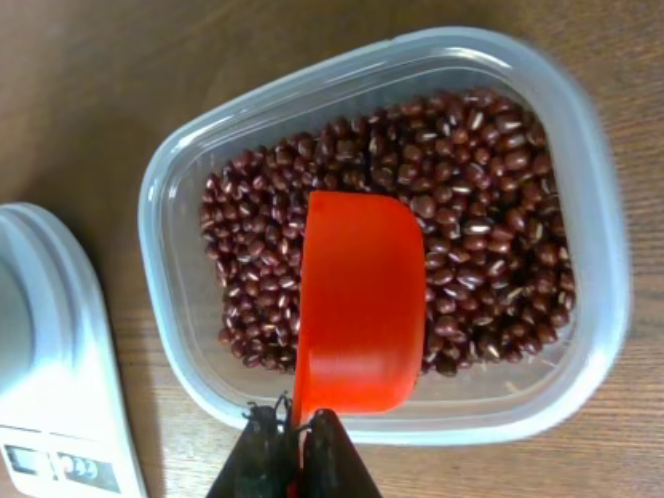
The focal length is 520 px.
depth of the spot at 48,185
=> about 13.9 in
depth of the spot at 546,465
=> about 8.4 in
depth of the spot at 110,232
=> about 12.8 in
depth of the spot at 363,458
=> about 10.0 in
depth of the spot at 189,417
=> about 12.3 in
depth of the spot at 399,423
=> about 6.3 in
